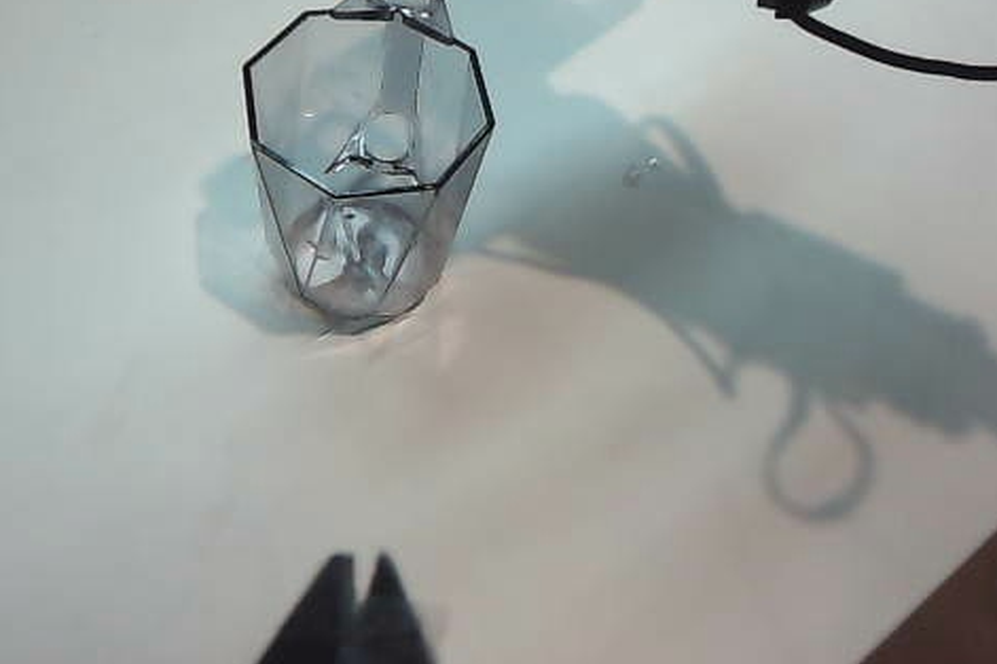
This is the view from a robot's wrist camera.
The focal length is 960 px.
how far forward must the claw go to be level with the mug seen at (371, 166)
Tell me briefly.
Around 0.287 meters to go.

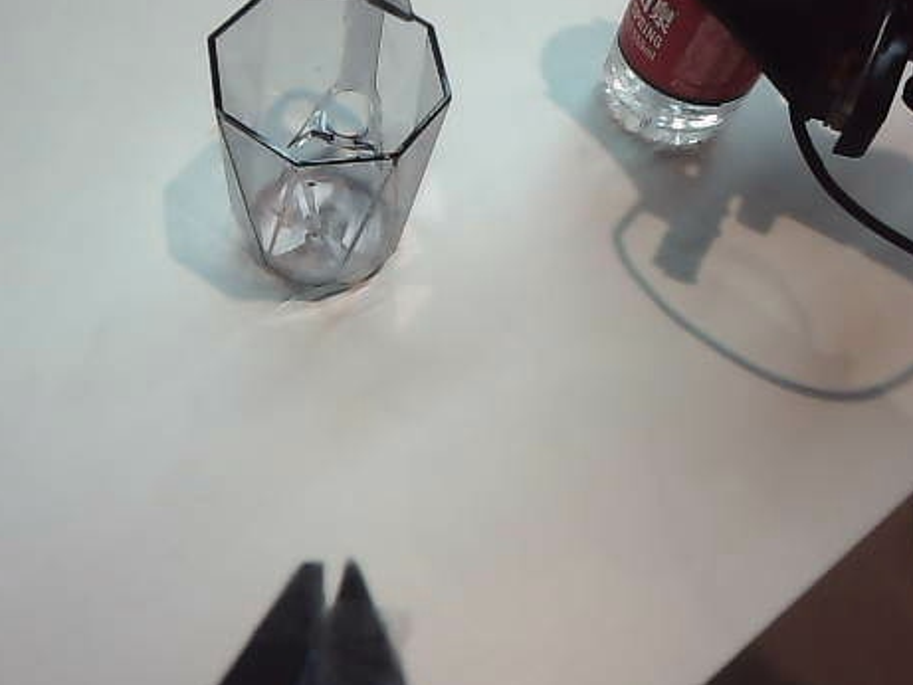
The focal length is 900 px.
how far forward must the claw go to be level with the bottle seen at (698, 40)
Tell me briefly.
Around 0.299 meters to go.

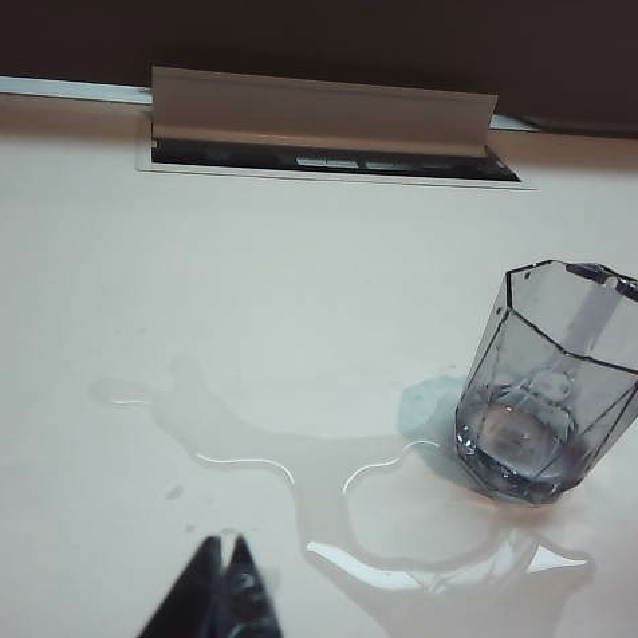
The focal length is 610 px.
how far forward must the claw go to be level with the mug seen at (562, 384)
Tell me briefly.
Around 0.149 meters to go.

